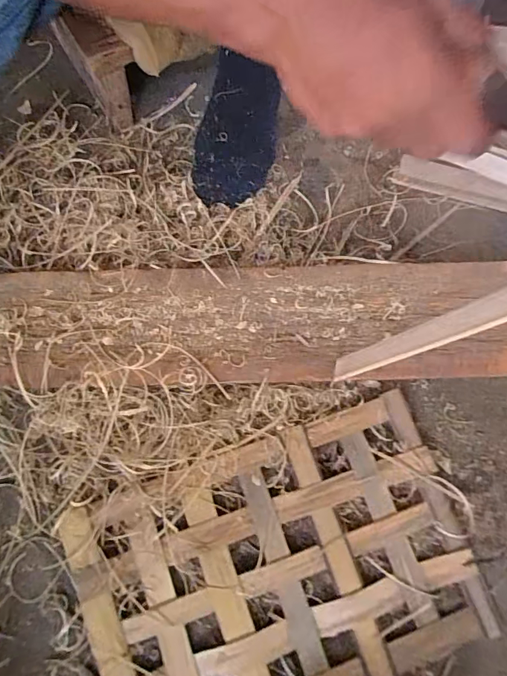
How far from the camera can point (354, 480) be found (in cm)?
44.4

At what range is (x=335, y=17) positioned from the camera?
20.7 cm

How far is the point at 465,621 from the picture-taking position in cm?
44.1

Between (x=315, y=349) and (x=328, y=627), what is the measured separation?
0.247m

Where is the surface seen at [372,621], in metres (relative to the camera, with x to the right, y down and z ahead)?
(0.102, 0.251, 0.426)

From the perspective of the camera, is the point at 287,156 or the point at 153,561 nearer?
the point at 153,561

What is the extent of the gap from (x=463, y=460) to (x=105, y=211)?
0.447m

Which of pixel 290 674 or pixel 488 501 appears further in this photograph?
pixel 488 501

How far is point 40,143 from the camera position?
45.5cm

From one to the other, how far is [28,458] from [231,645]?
248mm

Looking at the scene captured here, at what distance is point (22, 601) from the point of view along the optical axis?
1.295ft

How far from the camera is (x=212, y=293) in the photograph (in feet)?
1.354

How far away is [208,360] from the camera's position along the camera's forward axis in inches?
15.92

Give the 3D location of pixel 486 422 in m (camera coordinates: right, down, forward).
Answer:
(0.229, 0.081, 0.474)

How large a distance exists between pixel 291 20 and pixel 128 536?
416 mm

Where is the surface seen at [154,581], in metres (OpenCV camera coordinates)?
(-0.092, 0.218, 0.404)

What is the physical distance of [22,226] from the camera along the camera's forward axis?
0.436 meters

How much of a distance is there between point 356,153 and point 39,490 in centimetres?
50.1

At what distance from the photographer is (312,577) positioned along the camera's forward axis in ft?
1.394

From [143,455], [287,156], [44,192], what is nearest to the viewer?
[143,455]

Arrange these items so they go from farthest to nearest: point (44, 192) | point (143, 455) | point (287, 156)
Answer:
point (287, 156) > point (44, 192) > point (143, 455)

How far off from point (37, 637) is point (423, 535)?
36.7cm
